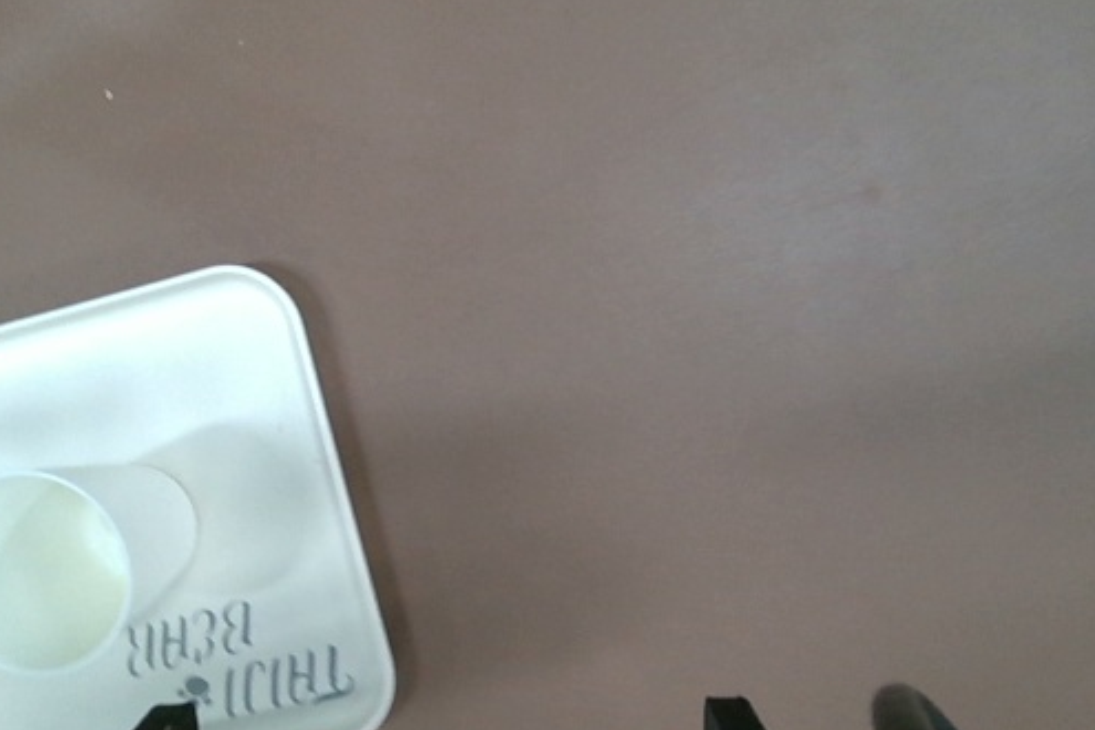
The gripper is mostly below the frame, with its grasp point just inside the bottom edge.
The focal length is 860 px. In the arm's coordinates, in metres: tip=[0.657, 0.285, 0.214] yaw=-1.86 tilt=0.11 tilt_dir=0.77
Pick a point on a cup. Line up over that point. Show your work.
Cup: pixel (47, 558)
Spot straight below the gripper: (528, 506)
Offset right in the picture: about -0.200 m
Offset up in the picture: about -0.016 m
Picture right, in the arm's axes = (cos(yaw), sin(yaw)) = (cos(-1.86), sin(-1.86)) = (-0.285, -0.958)
Picture up, in the arm's axes = (-sin(yaw), cos(yaw)) = (0.958, -0.285)
Move = offset right * picture right + offset up * picture up = -0.200 * (-0.285, -0.958) + (-0.016) * (0.958, -0.285) = (0.042, 0.196) m
New position = tip + move = (0.657, 0.285) + (0.042, 0.196) = (0.699, 0.481) m
Distance to move = sqrt(0.042^2 + 0.196^2) = 0.200 m
Lined up before moving (within 0.02 m)? 0.200 >= 0.02, so no
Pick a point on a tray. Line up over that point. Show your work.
Tray: pixel (184, 374)
Spot straight below the gripper: (528, 506)
Offset right in the picture: about -0.153 m
Offset up in the picture: about 0.060 m
Picture right, in the arm's axes = (cos(yaw), sin(yaw)) = (cos(-1.86), sin(-1.86)) = (-0.285, -0.958)
Picture up, in the arm's axes = (-sin(yaw), cos(yaw)) = (0.958, -0.285)
Move = offset right * picture right + offset up * picture up = -0.153 * (-0.285, -0.958) + 0.060 * (0.958, -0.285) = (0.101, 0.129) m
New position = tip + move = (0.657, 0.285) + (0.101, 0.129) = (0.758, 0.414) m
Distance to move = sqrt(0.101^2 + 0.129^2) = 0.164 m
Lined up before moving (within 0.02 m)? 0.164 >= 0.02, so no
